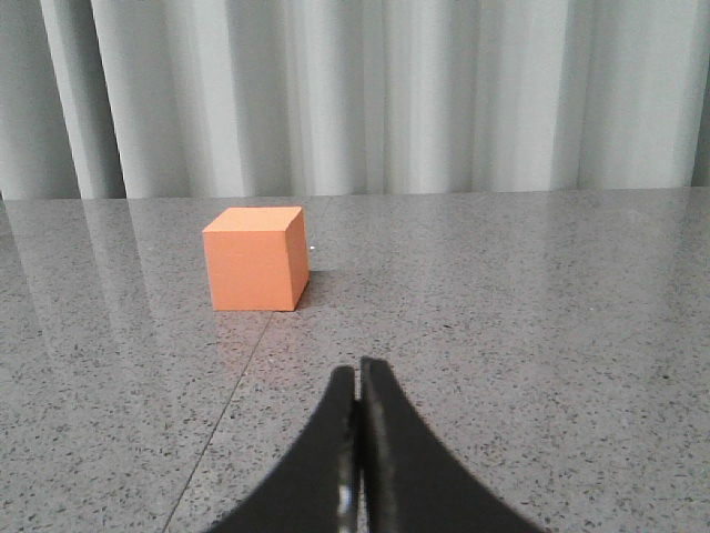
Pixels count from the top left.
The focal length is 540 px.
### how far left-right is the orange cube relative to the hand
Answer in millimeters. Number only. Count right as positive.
-72

